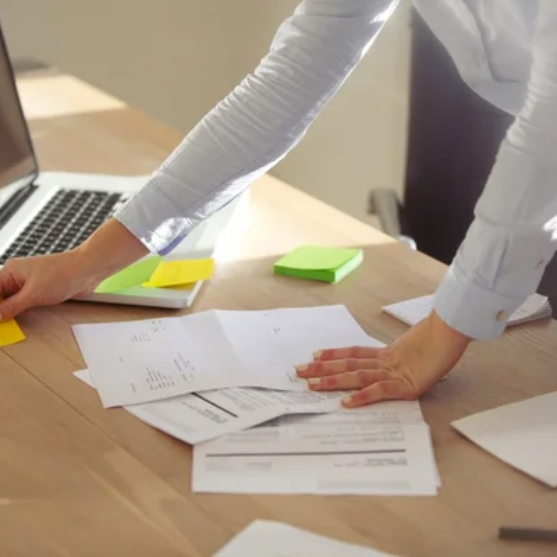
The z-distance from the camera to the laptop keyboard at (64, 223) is 6.4 feet.
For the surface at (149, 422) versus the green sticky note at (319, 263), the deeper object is the green sticky note at (319, 263).
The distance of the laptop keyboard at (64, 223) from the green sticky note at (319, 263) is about 1.0 feet.
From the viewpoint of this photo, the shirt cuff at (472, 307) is 5.2 feet away.
